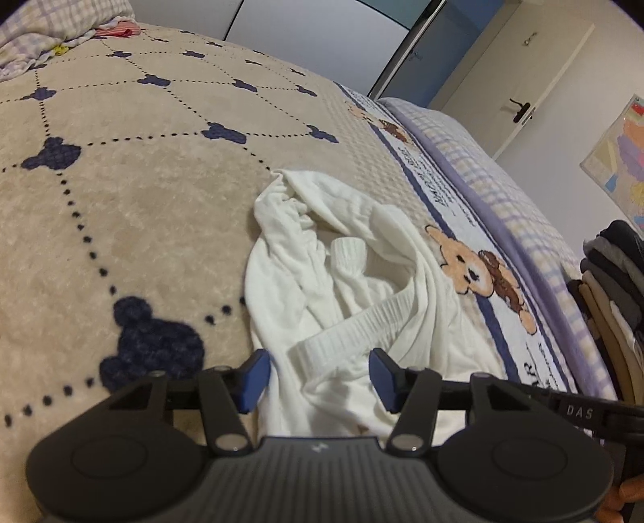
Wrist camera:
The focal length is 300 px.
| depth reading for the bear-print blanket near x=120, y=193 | 0.186 metres |
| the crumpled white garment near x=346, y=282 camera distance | 0.207 metres |
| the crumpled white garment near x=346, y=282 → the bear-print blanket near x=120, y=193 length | 0.185 metres |
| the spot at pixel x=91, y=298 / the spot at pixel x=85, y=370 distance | 0.043 metres |
